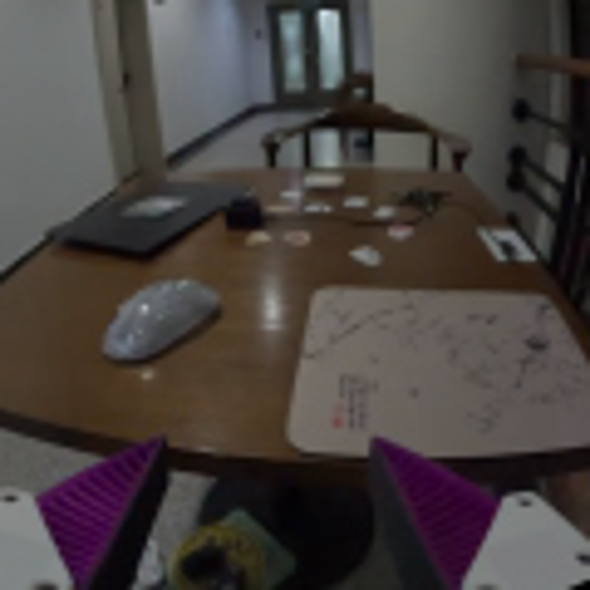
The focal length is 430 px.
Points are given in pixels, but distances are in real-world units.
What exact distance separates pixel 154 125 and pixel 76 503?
4169 millimetres

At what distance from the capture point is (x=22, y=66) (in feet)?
5.974

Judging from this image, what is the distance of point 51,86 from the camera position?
2123 millimetres

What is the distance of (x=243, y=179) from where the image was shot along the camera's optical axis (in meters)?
0.838

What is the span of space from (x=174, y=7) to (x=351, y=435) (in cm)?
472.8

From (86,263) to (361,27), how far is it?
6882mm

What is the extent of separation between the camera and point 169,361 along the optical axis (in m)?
0.363

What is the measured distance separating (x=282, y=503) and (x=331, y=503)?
13.5cm

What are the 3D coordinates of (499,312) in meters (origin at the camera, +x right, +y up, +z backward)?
(0.208, -0.018, -0.404)

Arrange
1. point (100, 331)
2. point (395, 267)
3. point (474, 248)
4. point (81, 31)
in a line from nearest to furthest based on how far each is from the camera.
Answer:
point (100, 331)
point (395, 267)
point (474, 248)
point (81, 31)

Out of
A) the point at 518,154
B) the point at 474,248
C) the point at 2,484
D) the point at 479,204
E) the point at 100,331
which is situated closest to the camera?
the point at 100,331

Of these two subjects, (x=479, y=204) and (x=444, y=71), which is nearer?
(x=479, y=204)

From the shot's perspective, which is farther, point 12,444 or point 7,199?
point 7,199

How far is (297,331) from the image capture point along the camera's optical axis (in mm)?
396

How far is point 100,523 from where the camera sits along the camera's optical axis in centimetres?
8.9

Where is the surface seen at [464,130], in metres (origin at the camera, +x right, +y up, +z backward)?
(0.687, 0.651, -1.539)

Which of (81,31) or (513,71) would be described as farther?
(81,31)

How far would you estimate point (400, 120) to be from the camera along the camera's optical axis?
143.0 cm

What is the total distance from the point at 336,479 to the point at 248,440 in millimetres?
67

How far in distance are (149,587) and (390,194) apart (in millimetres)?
1018

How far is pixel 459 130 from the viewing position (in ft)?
5.085

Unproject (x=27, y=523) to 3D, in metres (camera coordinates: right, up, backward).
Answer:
(-0.064, -0.056, -0.078)

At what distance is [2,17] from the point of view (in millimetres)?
1526
